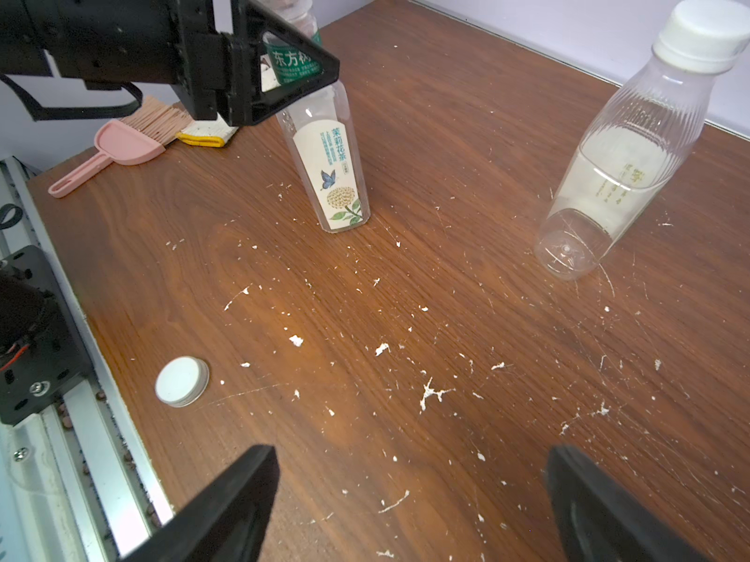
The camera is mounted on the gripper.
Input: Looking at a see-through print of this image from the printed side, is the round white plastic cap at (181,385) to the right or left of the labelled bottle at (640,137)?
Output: Left
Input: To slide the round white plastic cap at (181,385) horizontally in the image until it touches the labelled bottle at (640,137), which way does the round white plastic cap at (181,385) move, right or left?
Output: Right
